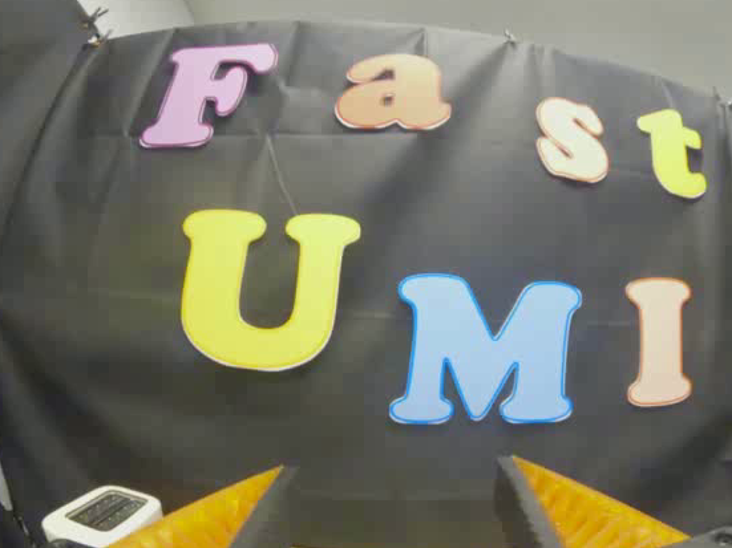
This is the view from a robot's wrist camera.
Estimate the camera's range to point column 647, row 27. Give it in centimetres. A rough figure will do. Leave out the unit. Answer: 157
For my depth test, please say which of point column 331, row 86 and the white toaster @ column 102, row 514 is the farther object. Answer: point column 331, row 86
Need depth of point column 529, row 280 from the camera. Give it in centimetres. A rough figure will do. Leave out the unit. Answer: 79
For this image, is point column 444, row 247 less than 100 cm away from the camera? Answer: Yes
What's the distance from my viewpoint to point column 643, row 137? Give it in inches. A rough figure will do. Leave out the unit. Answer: 33
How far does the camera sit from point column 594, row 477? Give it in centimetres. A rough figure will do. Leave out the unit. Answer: 71
